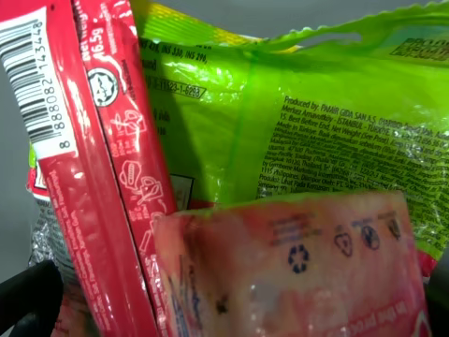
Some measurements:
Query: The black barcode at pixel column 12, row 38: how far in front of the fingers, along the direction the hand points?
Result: I'd say 1.2 cm.
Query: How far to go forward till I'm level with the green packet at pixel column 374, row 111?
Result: Still 2.0 cm.
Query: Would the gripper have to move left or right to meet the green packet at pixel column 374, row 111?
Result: For the green packet at pixel column 374, row 111, it's right.
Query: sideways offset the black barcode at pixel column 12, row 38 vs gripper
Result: It's 5.0 cm to the left.
